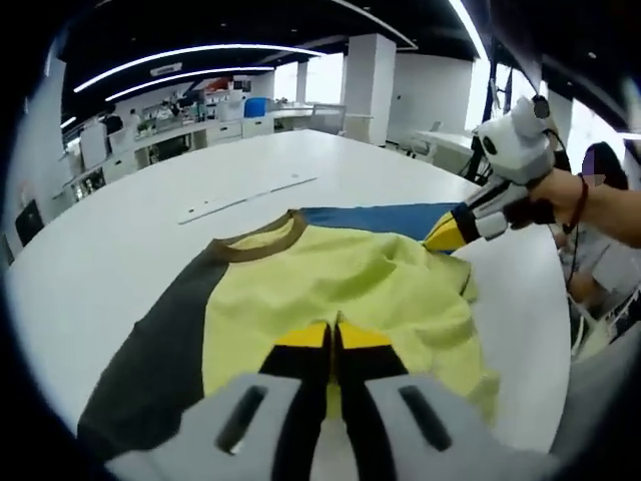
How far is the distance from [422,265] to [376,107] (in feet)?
14.725

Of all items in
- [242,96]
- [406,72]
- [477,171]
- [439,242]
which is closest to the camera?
[439,242]

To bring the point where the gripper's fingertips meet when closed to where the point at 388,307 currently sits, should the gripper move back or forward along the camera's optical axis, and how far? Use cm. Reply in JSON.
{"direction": "forward", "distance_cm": 4.6}

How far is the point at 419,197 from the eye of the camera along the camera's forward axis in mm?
414

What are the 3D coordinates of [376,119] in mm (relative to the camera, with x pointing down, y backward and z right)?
(-2421, -3883, 964)

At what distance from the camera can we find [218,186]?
404mm

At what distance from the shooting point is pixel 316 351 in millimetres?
79

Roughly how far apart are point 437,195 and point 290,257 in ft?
1.213

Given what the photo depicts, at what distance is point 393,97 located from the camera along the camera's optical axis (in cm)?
428.7

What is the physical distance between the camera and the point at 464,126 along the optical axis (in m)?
3.439

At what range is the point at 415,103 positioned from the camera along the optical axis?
3986 millimetres

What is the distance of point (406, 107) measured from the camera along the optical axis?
165.19 inches

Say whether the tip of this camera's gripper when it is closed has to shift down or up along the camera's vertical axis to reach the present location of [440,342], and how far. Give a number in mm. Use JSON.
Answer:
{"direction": "down", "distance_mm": 32}

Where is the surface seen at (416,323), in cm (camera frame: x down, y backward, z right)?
(7.0, -15.0, 6.9)

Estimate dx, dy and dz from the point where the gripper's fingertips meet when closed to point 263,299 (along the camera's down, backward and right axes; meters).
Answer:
(0.009, -0.062, -0.060)

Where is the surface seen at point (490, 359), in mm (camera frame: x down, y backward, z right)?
(121, -135, 157)

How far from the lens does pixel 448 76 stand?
310.9 cm

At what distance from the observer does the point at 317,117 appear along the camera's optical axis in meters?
2.418

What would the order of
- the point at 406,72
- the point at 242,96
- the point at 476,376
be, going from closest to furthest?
the point at 476,376 < the point at 242,96 < the point at 406,72

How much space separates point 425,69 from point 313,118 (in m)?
3.476

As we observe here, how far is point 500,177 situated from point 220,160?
68.1 centimetres

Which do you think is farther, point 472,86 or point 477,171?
point 472,86

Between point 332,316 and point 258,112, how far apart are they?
2.618 metres

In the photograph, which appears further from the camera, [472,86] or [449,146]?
[472,86]

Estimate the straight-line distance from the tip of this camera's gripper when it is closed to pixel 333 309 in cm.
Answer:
5.7

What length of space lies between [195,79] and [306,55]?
3.554 meters

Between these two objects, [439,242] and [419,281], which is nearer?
[419,281]
